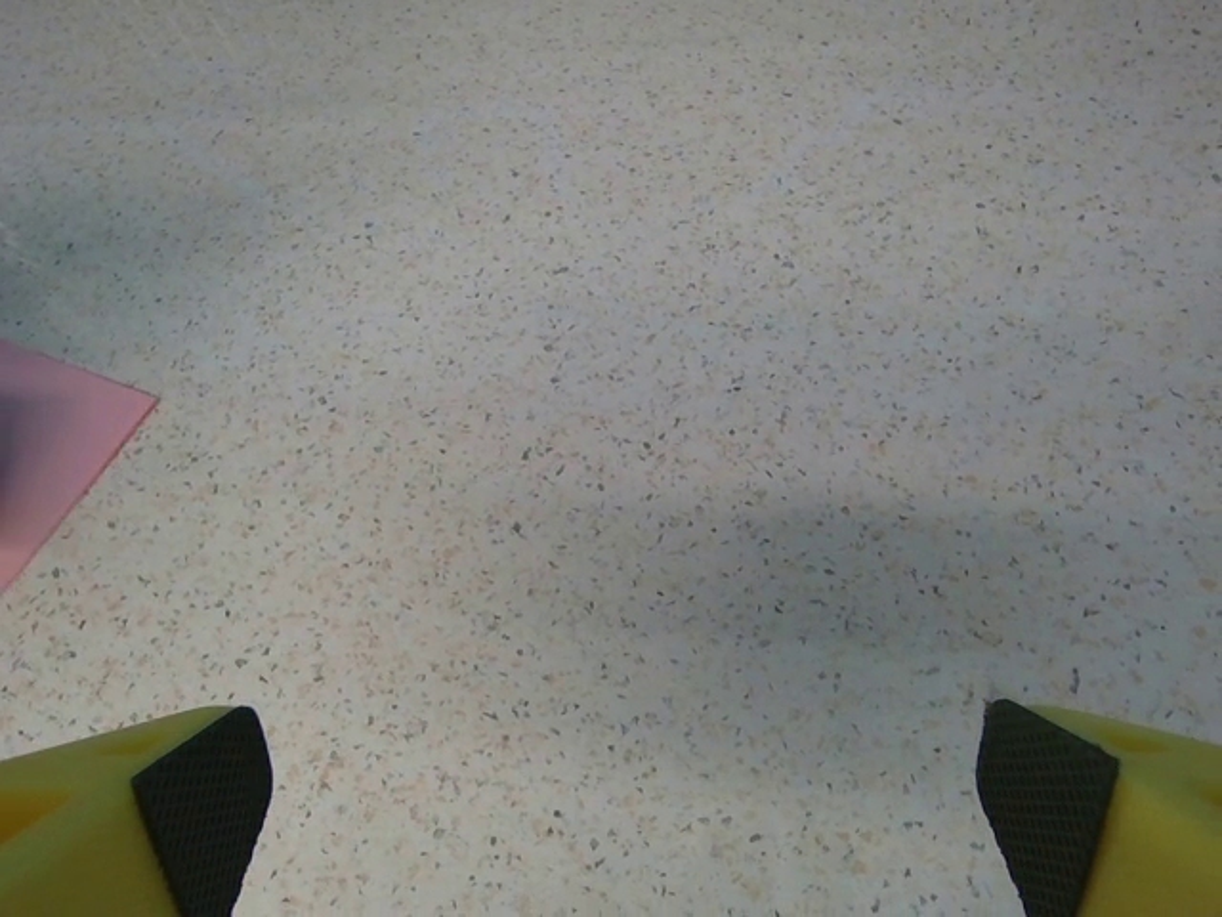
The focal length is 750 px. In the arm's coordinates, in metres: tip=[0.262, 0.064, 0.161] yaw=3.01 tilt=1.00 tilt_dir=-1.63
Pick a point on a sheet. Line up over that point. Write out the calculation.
Sheet: pixel (58, 449)
Where the gripper would land: (686, 841)
Offset right in the picture ~ -0.266 m
Offset up in the picture ~ 0.157 m
Picture right, in the arm's axes = (cos(yaw), sin(yaw)) = (cos(3.01), sin(3.01)) = (-0.991, 0.131)
Picture up, in the arm's axes = (-sin(yaw), cos(yaw)) = (-0.131, -0.991)
Move = offset right * picture right + offset up * picture up = -0.266 * (-0.991, 0.131) + 0.157 * (-0.131, -0.991) = (0.243, -0.190) m
Target = tip + move = (0.262, 0.064) + (0.243, -0.190) = (0.505, -0.126) m
Distance to move = sqrt(0.243**2 + (-0.190)**2) = 0.308 m
Lined up before the move (within 0.02 m)? 0.308 >= 0.02, so no
